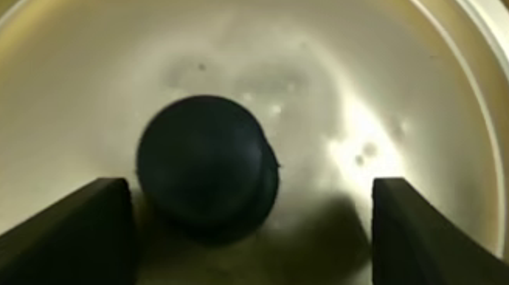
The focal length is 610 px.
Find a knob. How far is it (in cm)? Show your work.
Position in the image: (208, 163)
Edges: (149, 198), (268, 142)
Size in pixels = √((268 - 149)² + (198 - 142)²) = 132 px
Actual size ≈ 2.2 cm
Distance from the camera = focal length × actual size / size in pixels = 610 × 2.2 / 132 = 10.2 cm
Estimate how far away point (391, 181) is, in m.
0.114
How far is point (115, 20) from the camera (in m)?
0.135
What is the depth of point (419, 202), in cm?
10.4
